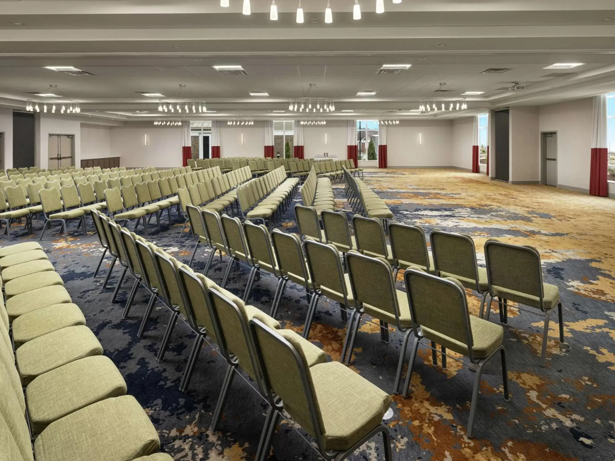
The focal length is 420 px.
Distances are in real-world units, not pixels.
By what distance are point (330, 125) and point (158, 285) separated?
26.6 meters

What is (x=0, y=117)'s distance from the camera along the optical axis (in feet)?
57.9

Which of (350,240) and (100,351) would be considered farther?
(350,240)

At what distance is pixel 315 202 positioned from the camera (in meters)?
9.06

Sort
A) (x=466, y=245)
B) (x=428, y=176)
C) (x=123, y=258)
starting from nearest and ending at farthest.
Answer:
(x=466, y=245) → (x=123, y=258) → (x=428, y=176)

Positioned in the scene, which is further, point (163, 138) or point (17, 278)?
point (163, 138)

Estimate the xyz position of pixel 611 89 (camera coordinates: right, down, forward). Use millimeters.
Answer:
(9191, -4260, 12653)

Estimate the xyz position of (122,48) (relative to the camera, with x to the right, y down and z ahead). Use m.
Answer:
(-3.28, -3.23, 7.53)

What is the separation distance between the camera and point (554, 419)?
249cm

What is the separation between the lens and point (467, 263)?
11.8 ft

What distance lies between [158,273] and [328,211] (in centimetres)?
248

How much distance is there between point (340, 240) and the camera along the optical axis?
525 centimetres

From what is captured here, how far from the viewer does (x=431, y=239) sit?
381cm

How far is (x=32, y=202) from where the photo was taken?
9326 mm

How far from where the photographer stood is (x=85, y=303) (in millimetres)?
4583

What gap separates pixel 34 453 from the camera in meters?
1.72

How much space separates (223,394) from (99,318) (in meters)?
2.33

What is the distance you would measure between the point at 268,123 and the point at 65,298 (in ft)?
86.2

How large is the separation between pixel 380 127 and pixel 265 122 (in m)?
7.90

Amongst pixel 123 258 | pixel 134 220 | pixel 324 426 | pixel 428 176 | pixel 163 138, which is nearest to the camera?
pixel 324 426

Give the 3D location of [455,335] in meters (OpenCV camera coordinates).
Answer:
(0.89, 0.63, 2.51)

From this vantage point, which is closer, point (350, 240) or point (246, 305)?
point (246, 305)

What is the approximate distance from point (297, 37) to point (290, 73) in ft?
13.2
